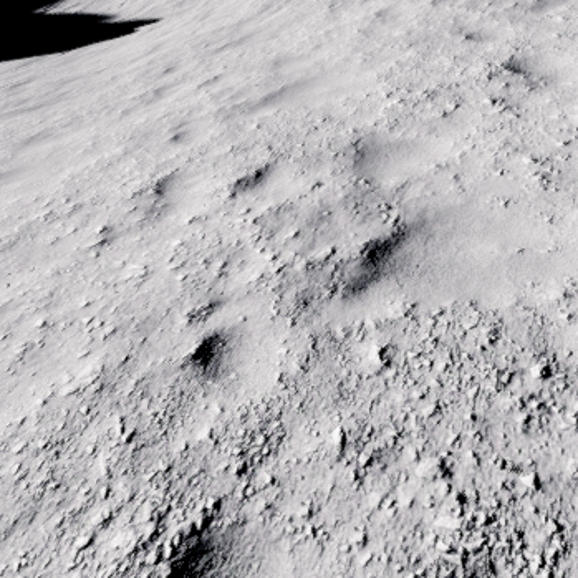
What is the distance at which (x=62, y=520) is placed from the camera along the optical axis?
8.99 ft

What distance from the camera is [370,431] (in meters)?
2.71

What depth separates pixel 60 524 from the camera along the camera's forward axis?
8.95 ft

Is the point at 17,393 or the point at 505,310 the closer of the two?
the point at 505,310

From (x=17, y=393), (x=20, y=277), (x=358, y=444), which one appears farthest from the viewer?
(x=20, y=277)

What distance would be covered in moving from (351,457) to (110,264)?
9.55 ft

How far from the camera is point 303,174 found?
16.6ft

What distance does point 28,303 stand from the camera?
4.44 meters

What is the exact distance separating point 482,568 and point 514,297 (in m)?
1.62

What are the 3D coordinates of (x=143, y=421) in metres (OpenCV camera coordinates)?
(-0.82, 0.74, 3.11)

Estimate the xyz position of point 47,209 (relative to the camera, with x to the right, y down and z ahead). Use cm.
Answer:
(-267, -90, 592)

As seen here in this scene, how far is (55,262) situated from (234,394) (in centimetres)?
268

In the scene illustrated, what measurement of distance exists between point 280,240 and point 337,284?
0.79 metres

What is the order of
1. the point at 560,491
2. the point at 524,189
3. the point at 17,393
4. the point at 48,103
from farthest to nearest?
the point at 48,103
the point at 524,189
the point at 17,393
the point at 560,491

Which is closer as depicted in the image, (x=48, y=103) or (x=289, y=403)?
(x=289, y=403)

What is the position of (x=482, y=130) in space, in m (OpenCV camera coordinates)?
(1.85, -1.52, 4.87)

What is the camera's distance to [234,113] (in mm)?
6992

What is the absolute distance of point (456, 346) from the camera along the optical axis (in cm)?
300

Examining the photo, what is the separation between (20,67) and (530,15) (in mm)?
13606

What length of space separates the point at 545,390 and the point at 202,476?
177cm

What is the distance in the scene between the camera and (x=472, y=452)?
2.50 m

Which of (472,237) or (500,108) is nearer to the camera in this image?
(472,237)

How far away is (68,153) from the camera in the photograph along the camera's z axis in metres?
7.44
